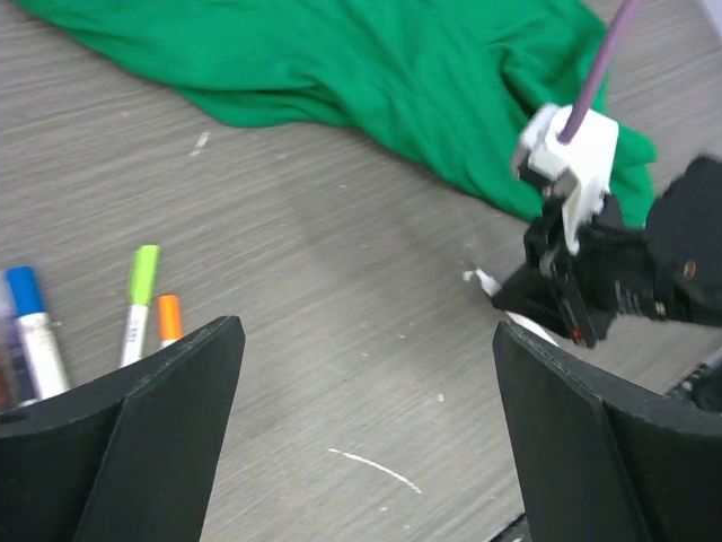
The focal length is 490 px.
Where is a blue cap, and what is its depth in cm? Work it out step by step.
Pixel: (23, 282)
Opposite edges: (18, 267), (31, 313)
Apparent size = sqrt((31 - 18)**2 + (313 - 267)**2) = 48 px
Physical size ~ 2.9 cm
Distance = focal length * physical size / apparent size = 490 * 2.9 / 48 = 29.6 cm
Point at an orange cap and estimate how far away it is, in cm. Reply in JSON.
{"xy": [168, 307], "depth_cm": 32.5}
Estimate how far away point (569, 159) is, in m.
0.26
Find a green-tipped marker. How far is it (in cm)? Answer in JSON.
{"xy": [149, 253], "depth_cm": 32.8}
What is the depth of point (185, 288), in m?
0.34
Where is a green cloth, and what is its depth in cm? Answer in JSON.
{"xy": [431, 72], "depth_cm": 42.5}
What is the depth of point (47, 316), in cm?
30.8
